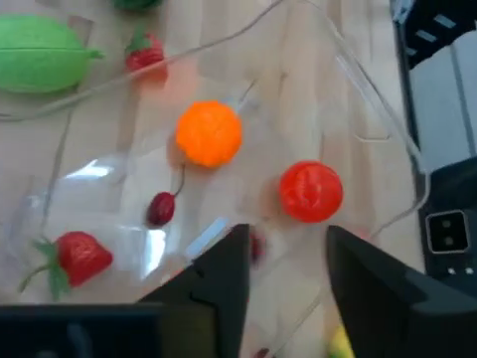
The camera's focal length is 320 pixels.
<question>Is the cherry at (161,209)'s pixel x-coordinate less than half the image width?
Options: no | yes</question>
<answer>yes</answer>
<question>Sliding the strawberry at (79,256) straight sideways in the image until it meets the cherry at (161,209), which direction would it travel: left or right?
Options: left | right</question>
<answer>right</answer>
